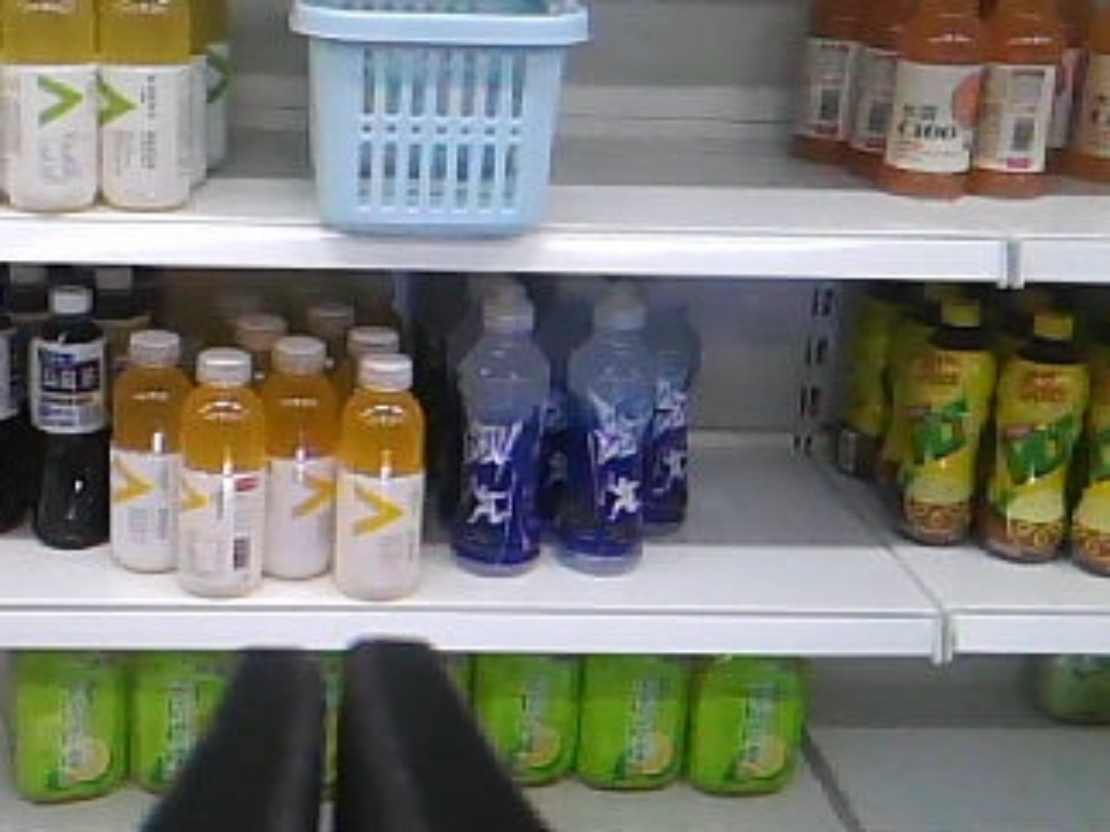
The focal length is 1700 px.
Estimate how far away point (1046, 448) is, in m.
1.359
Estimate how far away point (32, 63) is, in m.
1.131
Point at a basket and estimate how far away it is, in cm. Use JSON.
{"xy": [431, 63], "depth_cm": 110.4}
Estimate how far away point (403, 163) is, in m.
1.131
